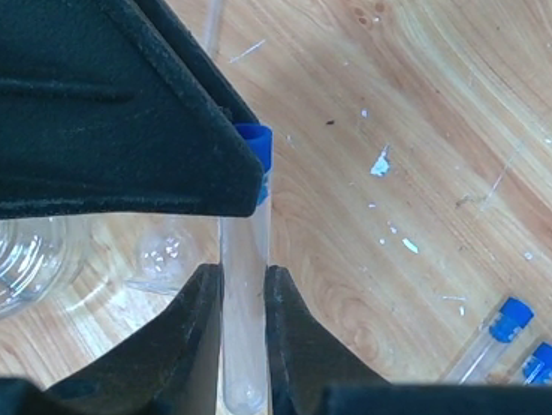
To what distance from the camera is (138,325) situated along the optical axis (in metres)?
0.292

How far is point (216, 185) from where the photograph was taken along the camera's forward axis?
116 mm

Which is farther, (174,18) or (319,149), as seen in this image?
(319,149)

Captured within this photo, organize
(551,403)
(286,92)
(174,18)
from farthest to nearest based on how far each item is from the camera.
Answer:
(286,92)
(174,18)
(551,403)

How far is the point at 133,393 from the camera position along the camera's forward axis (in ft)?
0.236

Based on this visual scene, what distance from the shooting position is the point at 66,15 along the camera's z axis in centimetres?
9.5

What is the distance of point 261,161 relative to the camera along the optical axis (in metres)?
0.124

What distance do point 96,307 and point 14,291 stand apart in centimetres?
5.0

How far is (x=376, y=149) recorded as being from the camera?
11.45 inches

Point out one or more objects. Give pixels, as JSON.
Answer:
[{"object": "clear blue-capped test tube", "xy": [244, 300]}]

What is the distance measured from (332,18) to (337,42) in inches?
0.55

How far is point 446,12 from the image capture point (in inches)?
11.75

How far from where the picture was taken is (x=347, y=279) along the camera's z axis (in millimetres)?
282

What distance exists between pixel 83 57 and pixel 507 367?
0.236 metres

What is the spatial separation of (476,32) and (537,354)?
158mm

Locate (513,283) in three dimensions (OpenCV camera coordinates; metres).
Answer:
(0.110, 0.035, 0.270)

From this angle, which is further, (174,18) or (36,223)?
(36,223)

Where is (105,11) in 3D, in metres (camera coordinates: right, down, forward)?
(-0.028, -0.032, 0.095)
